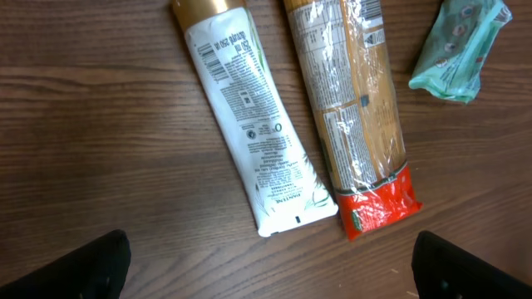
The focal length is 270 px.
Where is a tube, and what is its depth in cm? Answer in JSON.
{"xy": [253, 124], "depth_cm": 20.5}
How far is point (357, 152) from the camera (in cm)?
23.6
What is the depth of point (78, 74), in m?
0.189
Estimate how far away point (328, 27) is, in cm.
20.4
